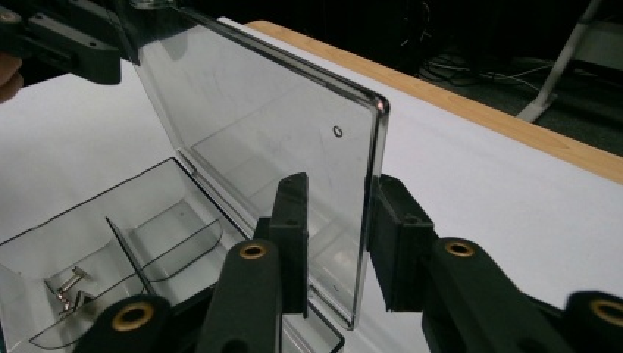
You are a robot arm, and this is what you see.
The spot at (581, 163) appears at a camera distance of 312 millimetres.
The photo places the spot at (85, 231) at a depth of 224 millimetres.
Of the two, the spot at (87, 66) and the spot at (156, 224), the one nearest the camera is the spot at (87, 66).
The direct distance between the spot at (85, 231) and the spot at (539, 297) works out to 309 millimetres.
The camera is separated from the spot at (93, 261) by 232 millimetres.
The photo places the spot at (500, 83) at a depth of 1638 millimetres.
In this image, the depth of the spot at (539, 297) is roughly 203 millimetres.
